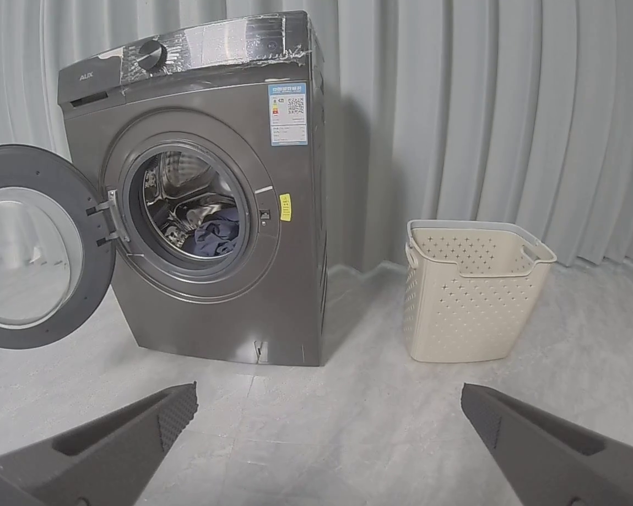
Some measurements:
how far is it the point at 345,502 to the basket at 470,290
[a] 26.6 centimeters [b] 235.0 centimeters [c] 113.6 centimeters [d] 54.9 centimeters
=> d
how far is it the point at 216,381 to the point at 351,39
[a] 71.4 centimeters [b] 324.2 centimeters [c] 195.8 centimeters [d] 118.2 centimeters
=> d
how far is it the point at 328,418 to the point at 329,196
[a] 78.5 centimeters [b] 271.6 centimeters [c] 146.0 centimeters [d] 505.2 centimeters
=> a
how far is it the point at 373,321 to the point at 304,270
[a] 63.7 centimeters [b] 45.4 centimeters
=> b
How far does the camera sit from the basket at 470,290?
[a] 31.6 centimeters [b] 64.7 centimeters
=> b
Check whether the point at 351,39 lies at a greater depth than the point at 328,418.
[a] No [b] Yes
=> b
